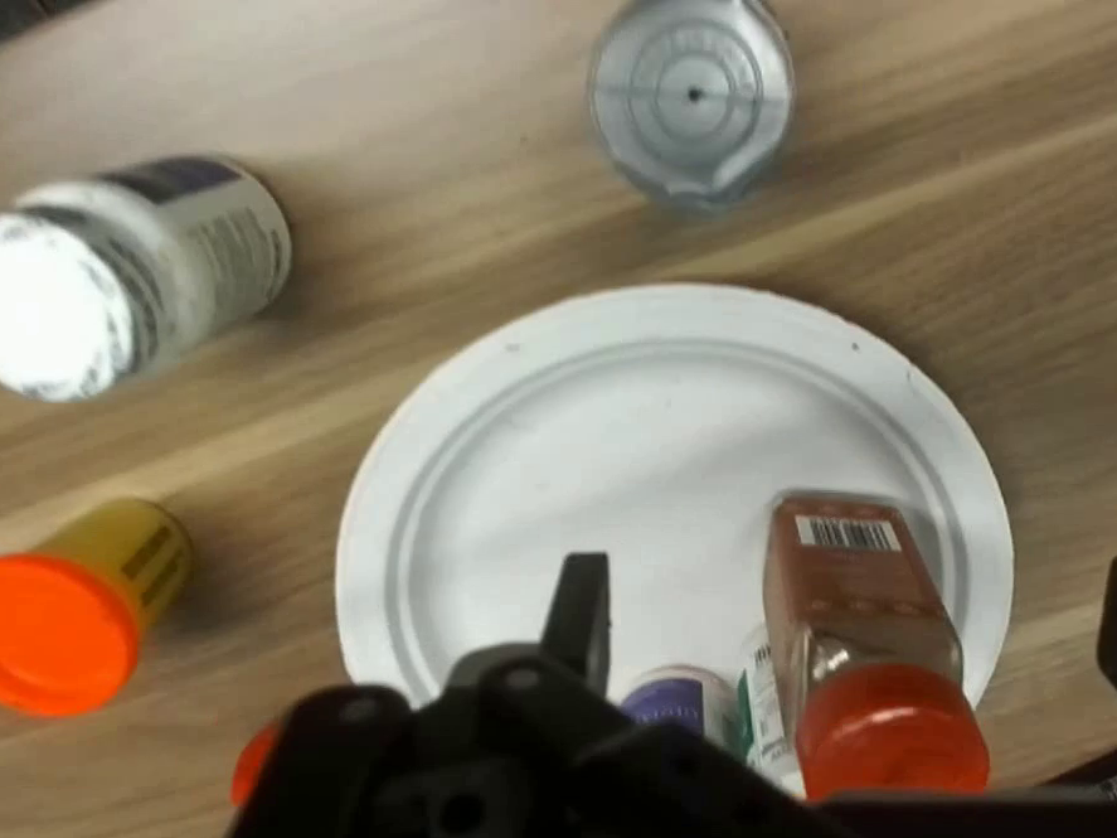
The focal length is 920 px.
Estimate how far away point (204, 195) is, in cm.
23.2
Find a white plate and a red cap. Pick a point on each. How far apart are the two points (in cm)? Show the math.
White plate: pixel (611, 432), depth ≈ 29.1 cm
Red cap: pixel (885, 735), depth ≈ 21.3 cm
Difference in the image plane ≈ 10.0 cm
Depth difference = 29.1 - 21.3 = 7.8 cm
Distance = √(difference in the image plane² + depth difference²) = √(10.0² + 7.8²) = 12.7 cm
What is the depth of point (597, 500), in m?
0.30
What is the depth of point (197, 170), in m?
0.24
